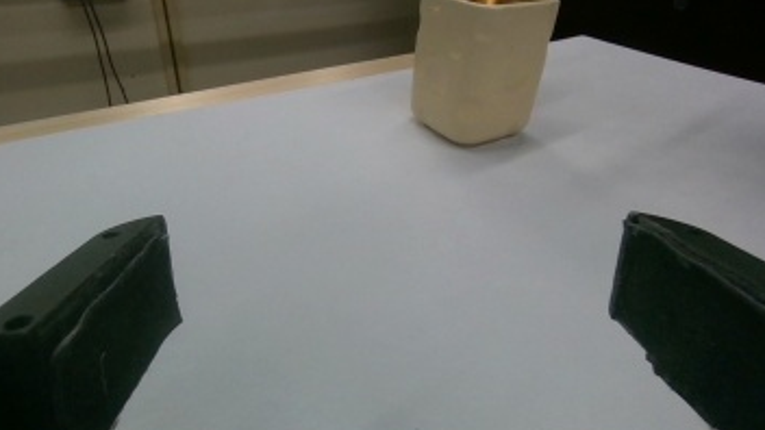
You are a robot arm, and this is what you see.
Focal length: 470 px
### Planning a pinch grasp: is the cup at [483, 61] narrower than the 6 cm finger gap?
no

